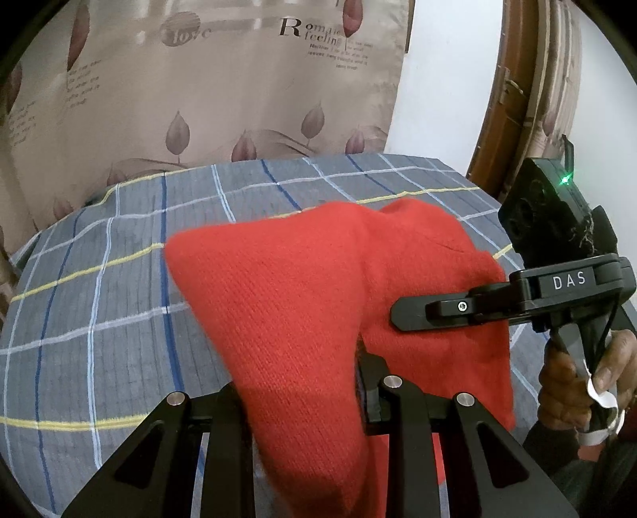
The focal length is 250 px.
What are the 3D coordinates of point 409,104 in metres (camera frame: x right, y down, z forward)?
(0.247, -0.452, 0.534)

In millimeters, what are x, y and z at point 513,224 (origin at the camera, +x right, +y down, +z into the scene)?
(165, -38, 158)

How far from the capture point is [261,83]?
14.29 inches

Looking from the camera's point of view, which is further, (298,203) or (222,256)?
(298,203)

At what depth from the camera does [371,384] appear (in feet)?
0.252

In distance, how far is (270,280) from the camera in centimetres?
8.3

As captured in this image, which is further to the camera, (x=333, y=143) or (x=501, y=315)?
(x=333, y=143)

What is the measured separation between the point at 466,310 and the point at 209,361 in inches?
7.69

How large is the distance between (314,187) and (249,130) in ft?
0.621

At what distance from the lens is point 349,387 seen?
7.3 centimetres

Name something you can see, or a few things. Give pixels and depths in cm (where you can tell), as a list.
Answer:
- checked bed cover [100, 303]
- red knit garment [303, 311]: 8.1 cm

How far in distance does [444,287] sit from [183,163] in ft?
1.692

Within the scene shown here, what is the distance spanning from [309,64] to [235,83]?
0.487ft

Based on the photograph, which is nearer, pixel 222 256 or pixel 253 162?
pixel 222 256

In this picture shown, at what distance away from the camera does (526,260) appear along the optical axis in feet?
0.496

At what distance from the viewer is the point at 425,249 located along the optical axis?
140mm

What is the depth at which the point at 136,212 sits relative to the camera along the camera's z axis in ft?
1.077

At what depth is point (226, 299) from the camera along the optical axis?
0.254 feet
